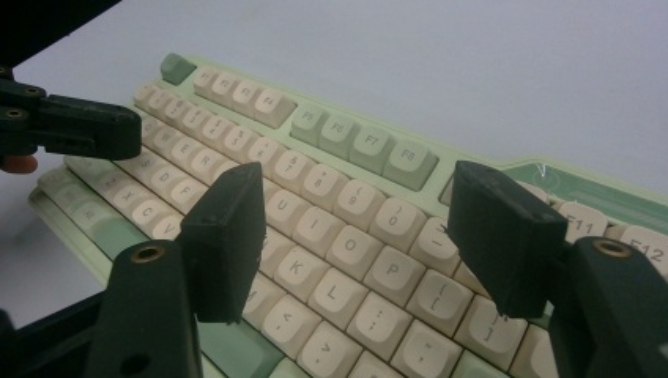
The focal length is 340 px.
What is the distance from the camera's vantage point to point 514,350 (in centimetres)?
10.5

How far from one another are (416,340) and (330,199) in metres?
0.065

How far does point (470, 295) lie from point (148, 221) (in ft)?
0.479

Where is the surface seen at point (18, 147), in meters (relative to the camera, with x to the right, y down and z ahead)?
(-0.140, -0.018, 0.151)

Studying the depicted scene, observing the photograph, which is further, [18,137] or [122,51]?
[122,51]

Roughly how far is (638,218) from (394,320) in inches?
3.66

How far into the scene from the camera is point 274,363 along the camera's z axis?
4.74 inches

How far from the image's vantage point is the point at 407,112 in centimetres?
21.4

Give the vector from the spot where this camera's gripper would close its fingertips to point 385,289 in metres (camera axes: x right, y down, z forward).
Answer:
(0.010, 0.030, 0.012)

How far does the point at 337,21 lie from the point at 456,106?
0.464ft

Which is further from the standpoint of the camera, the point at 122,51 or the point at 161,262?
the point at 122,51

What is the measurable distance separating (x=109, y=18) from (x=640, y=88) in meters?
0.491

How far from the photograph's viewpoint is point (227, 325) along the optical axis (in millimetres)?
131

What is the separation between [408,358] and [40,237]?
0.232 meters

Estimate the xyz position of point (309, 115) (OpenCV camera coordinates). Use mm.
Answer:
(-12, -37, 172)

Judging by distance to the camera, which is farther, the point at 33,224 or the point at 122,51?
the point at 122,51

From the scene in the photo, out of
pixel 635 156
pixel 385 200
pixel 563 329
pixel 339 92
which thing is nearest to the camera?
pixel 563 329

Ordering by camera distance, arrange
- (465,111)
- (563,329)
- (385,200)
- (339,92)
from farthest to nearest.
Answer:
(339,92) > (465,111) > (385,200) > (563,329)

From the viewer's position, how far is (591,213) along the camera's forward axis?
0.115 metres

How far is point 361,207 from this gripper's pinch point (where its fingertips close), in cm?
2.8

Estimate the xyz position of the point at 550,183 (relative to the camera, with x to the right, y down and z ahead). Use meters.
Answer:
(0.085, -0.002, 0.133)

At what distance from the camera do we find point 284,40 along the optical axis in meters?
0.289

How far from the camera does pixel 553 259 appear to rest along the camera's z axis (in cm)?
6.9

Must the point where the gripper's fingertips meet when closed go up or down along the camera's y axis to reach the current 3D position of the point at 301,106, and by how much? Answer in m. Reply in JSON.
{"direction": "up", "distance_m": 0.049}

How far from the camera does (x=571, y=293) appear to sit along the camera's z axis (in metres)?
0.065

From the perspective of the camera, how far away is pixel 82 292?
0.601ft

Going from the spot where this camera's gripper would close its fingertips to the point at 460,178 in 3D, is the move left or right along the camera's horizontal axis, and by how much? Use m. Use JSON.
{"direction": "right", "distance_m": 0.025}
